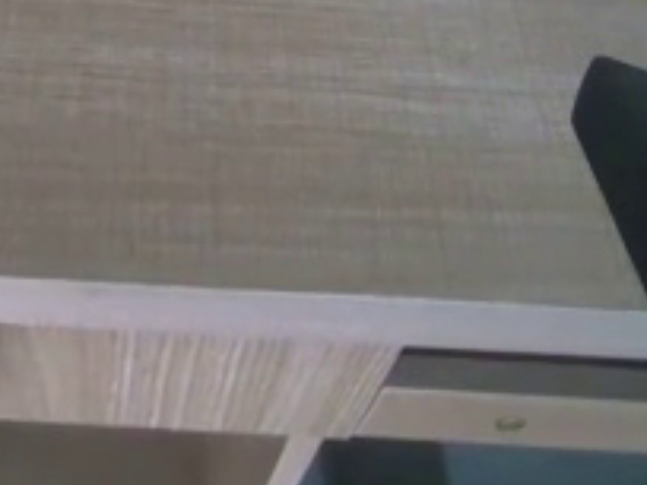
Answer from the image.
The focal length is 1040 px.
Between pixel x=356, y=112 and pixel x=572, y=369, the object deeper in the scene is pixel x=572, y=369.
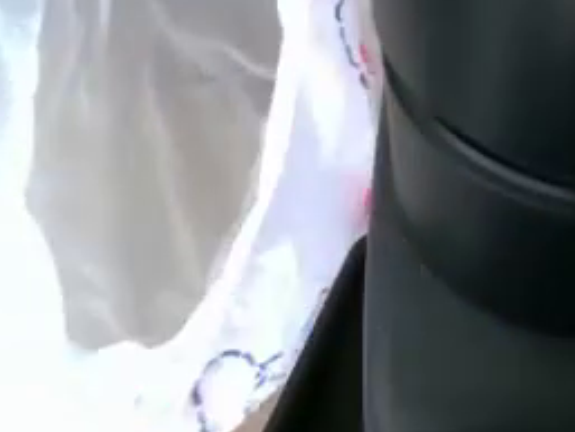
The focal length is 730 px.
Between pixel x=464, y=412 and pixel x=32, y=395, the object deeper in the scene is pixel x=32, y=395.
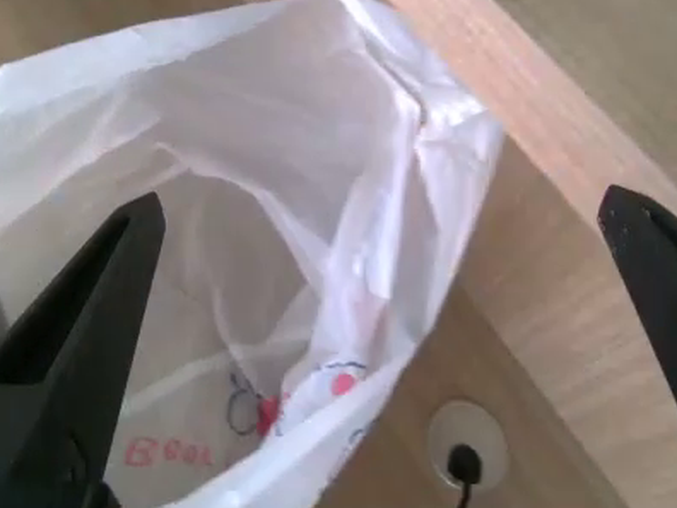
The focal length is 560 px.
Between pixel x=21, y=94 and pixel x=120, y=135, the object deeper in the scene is pixel x=120, y=135.
